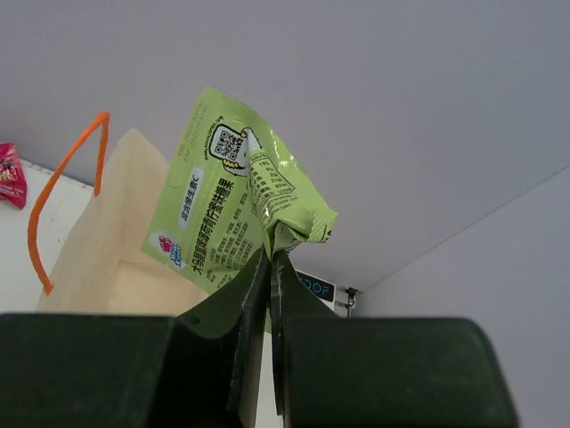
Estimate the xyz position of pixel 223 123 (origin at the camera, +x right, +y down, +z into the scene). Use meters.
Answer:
(-0.027, -0.041, 0.149)

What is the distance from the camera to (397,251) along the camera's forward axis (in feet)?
1.72

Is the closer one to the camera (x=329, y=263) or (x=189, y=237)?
(x=189, y=237)

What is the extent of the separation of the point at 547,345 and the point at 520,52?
25.3cm

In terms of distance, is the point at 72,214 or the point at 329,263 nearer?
the point at 72,214

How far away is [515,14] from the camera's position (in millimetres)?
262

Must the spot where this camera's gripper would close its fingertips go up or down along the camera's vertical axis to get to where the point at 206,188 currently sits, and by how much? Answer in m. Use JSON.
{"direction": "up", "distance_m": 0.030}

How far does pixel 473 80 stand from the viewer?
1.004 feet

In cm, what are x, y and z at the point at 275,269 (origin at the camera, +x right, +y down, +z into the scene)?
(-0.3, 1.7, 11.7)

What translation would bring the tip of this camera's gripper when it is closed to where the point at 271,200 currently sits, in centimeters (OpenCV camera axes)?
(0.1, -2.4, -1.9)

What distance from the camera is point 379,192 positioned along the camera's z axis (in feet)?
1.43

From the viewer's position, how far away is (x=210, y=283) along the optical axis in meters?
0.17

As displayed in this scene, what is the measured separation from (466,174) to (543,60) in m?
0.13

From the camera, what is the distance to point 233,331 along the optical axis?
0.216 feet

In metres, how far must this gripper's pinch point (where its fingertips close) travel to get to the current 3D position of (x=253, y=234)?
0.01

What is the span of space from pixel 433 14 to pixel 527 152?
17.7 cm

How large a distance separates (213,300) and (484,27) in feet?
1.00

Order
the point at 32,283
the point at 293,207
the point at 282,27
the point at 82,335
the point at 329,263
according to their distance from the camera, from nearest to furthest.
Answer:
the point at 82,335 → the point at 293,207 → the point at 282,27 → the point at 32,283 → the point at 329,263

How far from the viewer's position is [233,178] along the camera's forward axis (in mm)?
151

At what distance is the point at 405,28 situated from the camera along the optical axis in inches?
11.19

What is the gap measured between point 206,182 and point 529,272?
1.143 ft

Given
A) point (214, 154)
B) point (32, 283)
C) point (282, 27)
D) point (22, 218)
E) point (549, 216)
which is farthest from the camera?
point (22, 218)

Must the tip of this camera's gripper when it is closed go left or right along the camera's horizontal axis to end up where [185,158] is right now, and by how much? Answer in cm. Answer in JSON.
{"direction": "left", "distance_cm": 4.0}

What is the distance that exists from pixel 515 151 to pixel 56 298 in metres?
0.42

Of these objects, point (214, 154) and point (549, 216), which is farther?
point (549, 216)

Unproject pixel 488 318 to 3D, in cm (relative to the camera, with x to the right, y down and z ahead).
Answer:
(21.8, 10.7, 37.1)

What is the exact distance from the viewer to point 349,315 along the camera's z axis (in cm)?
62.0
